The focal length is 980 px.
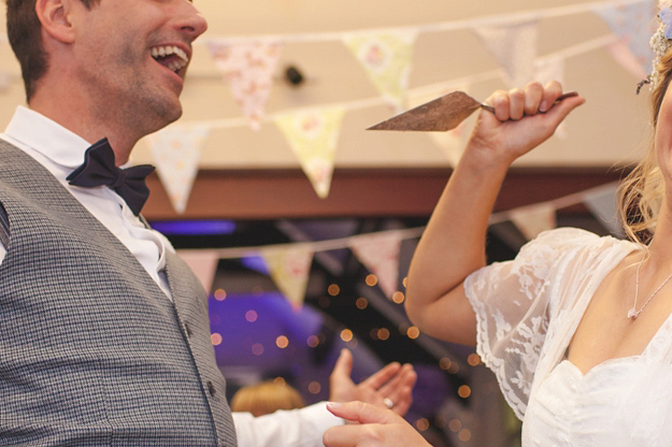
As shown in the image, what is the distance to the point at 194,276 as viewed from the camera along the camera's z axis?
191cm

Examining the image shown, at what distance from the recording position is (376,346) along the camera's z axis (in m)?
4.78

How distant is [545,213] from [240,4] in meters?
1.63

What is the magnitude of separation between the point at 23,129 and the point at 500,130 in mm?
852

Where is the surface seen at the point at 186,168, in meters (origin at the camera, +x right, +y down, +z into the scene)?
(-0.55, -0.20, 3.66)

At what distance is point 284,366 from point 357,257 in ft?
2.05

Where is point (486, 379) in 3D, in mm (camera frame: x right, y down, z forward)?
(721, 748, 4652)

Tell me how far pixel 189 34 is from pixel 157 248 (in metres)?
0.50

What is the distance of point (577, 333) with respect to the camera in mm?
1588

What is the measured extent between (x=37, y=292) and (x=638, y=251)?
1003 mm

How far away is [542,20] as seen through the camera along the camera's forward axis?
4.53 m

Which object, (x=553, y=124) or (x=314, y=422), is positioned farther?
(x=314, y=422)

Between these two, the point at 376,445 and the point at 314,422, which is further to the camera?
the point at 314,422

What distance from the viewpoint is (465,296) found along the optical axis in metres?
1.79

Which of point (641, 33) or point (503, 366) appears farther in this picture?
point (641, 33)

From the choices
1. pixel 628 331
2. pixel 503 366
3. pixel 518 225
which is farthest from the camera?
pixel 518 225

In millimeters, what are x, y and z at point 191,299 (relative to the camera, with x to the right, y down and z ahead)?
(-256, 135, 1776)

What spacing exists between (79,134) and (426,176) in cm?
290

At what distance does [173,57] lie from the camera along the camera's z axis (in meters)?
2.00

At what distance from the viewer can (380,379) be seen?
204 centimetres

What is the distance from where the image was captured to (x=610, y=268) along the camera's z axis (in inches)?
66.3

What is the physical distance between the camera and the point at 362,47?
3.39m

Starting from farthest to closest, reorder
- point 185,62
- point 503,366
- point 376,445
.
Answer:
point 185,62 → point 503,366 → point 376,445
